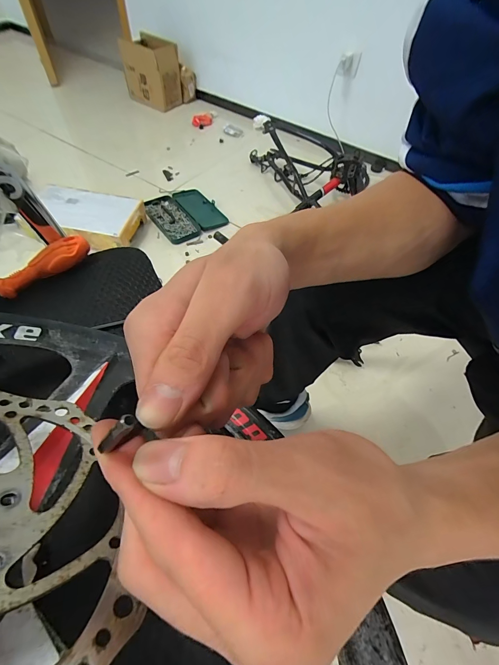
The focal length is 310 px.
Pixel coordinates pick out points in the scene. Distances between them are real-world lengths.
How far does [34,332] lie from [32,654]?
225 millimetres

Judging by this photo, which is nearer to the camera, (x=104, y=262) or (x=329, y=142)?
(x=104, y=262)

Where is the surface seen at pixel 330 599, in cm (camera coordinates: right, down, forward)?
(2.3, 7.7, 8.8)

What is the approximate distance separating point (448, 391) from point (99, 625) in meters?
0.927

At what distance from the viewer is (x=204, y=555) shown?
89 millimetres

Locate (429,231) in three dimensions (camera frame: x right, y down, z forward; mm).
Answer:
(142, -80, 243)

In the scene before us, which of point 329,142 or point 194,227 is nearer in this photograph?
point 194,227

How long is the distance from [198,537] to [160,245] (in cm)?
106.5

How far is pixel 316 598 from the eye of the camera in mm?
88

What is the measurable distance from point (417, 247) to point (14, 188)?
373 millimetres

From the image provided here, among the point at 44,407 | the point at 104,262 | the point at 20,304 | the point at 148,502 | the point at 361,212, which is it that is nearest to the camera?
the point at 148,502

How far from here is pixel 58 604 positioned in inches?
6.89

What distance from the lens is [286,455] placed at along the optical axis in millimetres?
96

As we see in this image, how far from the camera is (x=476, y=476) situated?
142 mm

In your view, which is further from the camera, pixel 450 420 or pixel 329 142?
pixel 329 142

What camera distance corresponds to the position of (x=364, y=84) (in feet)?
4.618

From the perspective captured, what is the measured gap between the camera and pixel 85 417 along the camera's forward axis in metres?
0.174

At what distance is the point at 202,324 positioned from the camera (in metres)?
0.118

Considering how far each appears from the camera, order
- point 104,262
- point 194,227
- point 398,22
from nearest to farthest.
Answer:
1. point 104,262
2. point 194,227
3. point 398,22

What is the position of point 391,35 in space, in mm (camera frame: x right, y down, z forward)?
(601, -1251, 1294)

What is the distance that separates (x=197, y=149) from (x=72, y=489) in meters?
1.610

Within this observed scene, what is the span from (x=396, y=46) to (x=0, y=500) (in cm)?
192.6

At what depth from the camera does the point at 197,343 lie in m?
0.117
